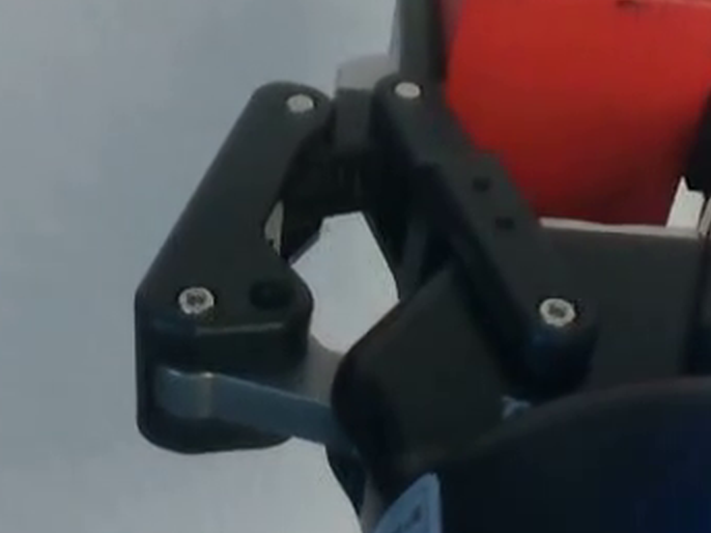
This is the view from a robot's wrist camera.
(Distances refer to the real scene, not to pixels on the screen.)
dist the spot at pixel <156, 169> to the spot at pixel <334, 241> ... 2.8 inches
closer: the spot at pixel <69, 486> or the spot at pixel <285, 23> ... The spot at pixel <285, 23>
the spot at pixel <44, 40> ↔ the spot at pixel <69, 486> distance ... 8.6 inches
